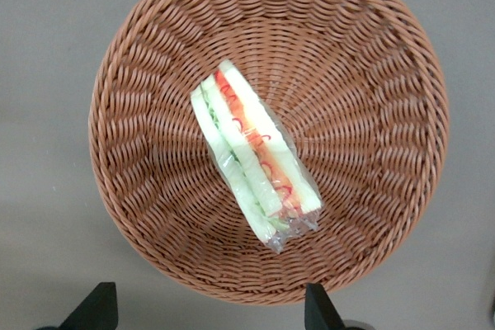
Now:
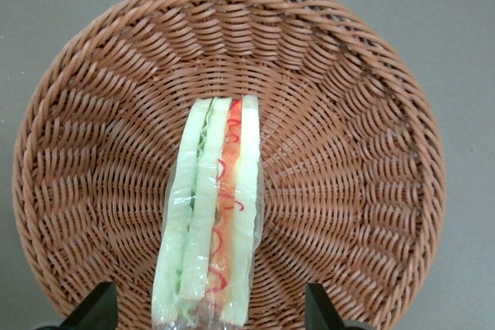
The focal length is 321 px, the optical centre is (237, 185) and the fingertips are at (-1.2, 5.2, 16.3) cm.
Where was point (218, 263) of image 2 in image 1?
[277, 179]
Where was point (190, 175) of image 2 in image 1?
[222, 142]
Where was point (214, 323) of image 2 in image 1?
[300, 216]
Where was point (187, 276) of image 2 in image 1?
[263, 200]
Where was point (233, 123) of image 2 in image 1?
[225, 89]
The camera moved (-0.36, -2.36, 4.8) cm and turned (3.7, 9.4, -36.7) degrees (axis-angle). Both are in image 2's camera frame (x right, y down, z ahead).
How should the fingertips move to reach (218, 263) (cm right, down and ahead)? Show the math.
Match in image 1: (277, 179)
Lens distortion: small
With the camera's turn undone = (277, 179) rotated by (-3.7, -9.4, 36.7) degrees = (217, 207)
Disparity in y = 207 - 263 = -56 px
Pixels from centre = 207 - 185 = 22 px
Depth = (focal length × move down - pixels from centre × move ahead) / disparity = (321 × (-2.36) - 22 × 4.8) / (-56) = (-757.56 - 105.6) / (-56) = -863.16 / (-56) = 15.4 cm
Right of the camera = (x - centre x) × depth / focal length = (218 - 237) × 15.4 / 321 = -0.9 cm
Down from the camera = (y - centre y) × depth / focal length = (263 - 185) × 15.4 / 321 = 3.7 cm
Offset = (right, down, depth) - fingertips = (-0.9, 3.7, 15.4) - (-1.2, 5.2, 16.3) = (0.3, -1.5, -0.9) cm
Is that point where the fingertips would close? maybe
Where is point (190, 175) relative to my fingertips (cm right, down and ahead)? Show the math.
Match in image 1: (222, 142)
Lens distortion: small
With the camera's turn undone = (222, 142) rotated by (-3.7, -9.4, 36.7) degrees = (195, 144)
Disparity in y = 144 - 175 = -31 px
Pixels from centre = 144 - 185 = -41 px
Depth = (focal length × move down - pixels from centre × move ahead) / disparity = (321 × (-2.36) - (-41) × 4.8) / (-31) = (-757.56 - (-196.8)) / (-31) = -560.76 / (-31) = 18.1 cm
Right of the camera = (x - centre x) × depth / focal length = (190 - 237) × 18.1 / 321 = -2.7 cm
Down from the camera = (y - centre y) × depth / focal length = (175 - 185) × 18.1 / 321 = -0.6 cm
Offset = (right, down, depth) - fingertips = (-2.7, -0.6, 18.1) - (-1.2, 5.2, 16.3) = (-1.5, -5.8, 1.8) cm
Is that point where the fingertips would close? no
